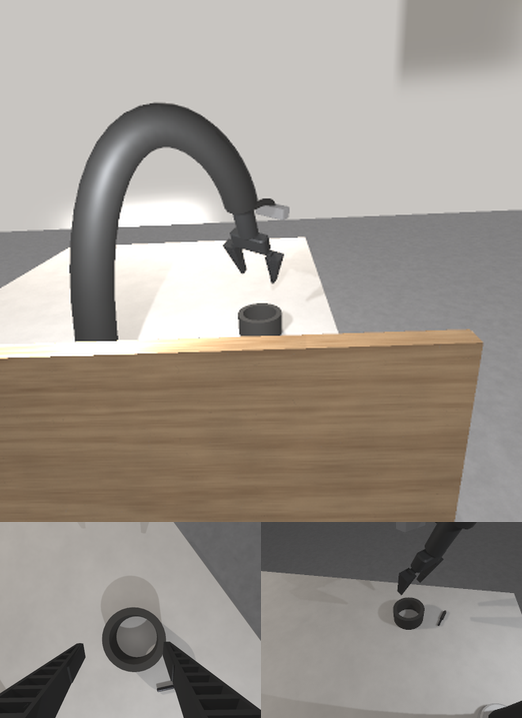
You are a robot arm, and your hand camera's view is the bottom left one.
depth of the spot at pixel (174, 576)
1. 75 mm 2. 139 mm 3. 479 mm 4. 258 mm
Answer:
4.
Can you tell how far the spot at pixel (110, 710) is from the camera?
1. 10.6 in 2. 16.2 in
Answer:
1.
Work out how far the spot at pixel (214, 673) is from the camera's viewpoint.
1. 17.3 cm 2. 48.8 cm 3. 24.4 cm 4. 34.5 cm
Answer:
3.
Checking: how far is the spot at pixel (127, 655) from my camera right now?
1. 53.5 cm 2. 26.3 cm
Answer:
2.
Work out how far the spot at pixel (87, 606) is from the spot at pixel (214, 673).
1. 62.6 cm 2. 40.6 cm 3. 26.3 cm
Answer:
3.
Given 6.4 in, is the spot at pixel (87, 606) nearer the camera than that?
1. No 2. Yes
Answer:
1.
